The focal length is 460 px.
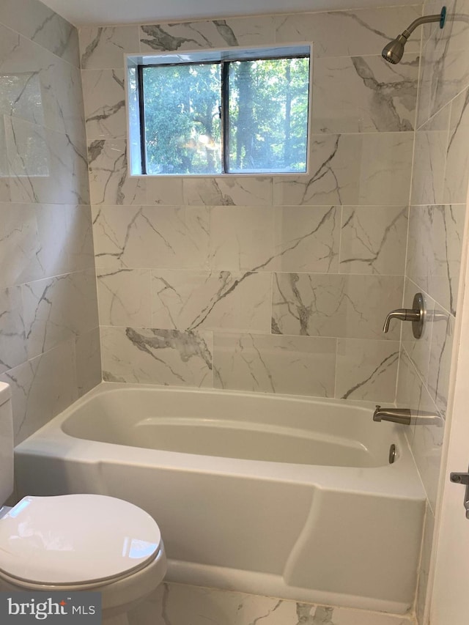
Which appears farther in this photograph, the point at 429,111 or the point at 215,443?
the point at 215,443

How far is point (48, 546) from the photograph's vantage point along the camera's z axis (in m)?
1.31

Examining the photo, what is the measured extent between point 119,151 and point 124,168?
85 mm

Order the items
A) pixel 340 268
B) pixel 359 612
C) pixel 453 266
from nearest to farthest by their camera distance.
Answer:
1. pixel 453 266
2. pixel 359 612
3. pixel 340 268

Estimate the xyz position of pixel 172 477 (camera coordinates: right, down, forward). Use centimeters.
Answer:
(-23, 62, 175)

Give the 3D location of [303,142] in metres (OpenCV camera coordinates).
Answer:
(0.34, -0.86, 2.34)

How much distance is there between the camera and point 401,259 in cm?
221

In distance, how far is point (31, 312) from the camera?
77.8 inches

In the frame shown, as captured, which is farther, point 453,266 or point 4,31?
point 4,31

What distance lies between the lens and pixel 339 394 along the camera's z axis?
2.39m

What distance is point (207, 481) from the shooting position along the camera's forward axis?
1727mm

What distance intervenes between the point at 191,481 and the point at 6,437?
2.18ft

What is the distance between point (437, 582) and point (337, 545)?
35 cm

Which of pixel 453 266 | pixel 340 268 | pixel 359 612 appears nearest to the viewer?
pixel 453 266

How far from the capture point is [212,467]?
1740 mm

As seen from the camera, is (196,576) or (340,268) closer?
(196,576)

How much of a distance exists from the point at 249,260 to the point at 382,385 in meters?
0.92

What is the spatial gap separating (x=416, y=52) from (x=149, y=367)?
6.53 ft

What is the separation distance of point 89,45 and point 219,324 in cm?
152

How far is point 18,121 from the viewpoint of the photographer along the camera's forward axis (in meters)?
1.83

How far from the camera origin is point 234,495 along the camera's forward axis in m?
1.72

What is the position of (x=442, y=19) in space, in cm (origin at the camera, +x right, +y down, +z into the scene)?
(70, -98, 156)

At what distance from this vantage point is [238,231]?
233 cm
